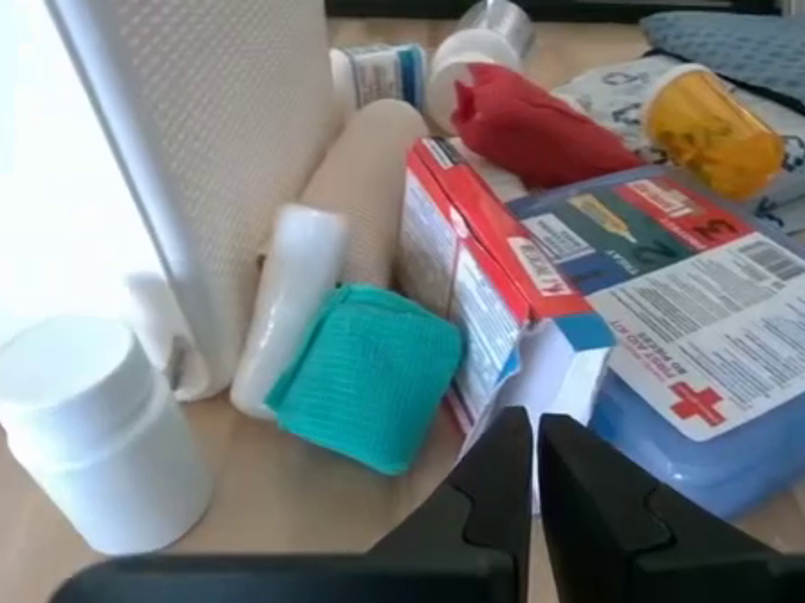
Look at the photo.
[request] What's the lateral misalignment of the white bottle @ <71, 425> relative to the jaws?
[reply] left by 4.7 in
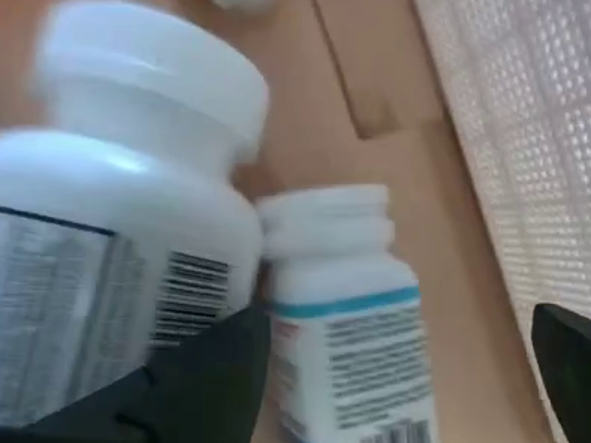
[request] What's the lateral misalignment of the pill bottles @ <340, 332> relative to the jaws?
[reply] left by 0.7 in
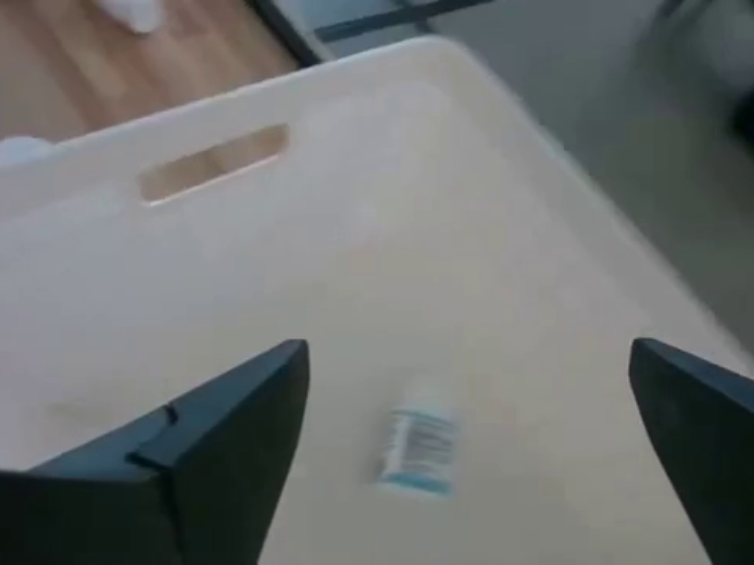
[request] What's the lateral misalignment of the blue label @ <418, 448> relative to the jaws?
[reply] left by 1.0 in
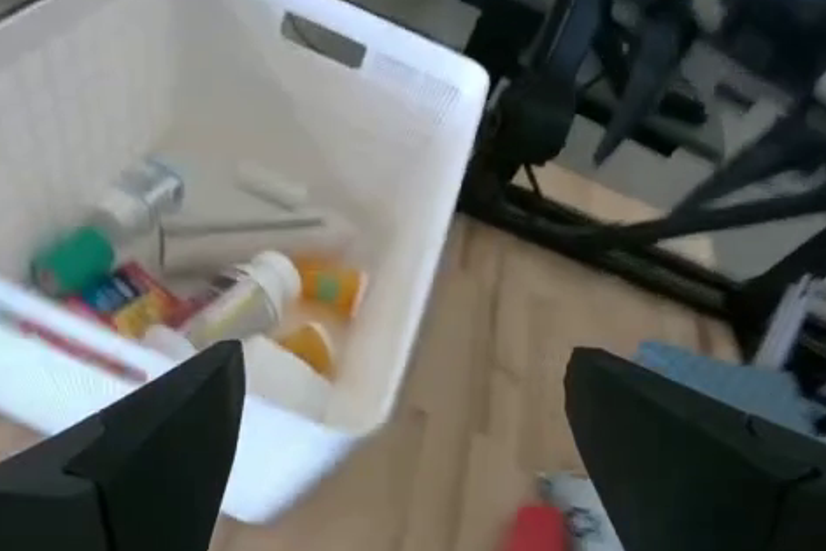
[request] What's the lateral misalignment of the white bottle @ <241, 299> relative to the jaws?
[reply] left by 3.9 in
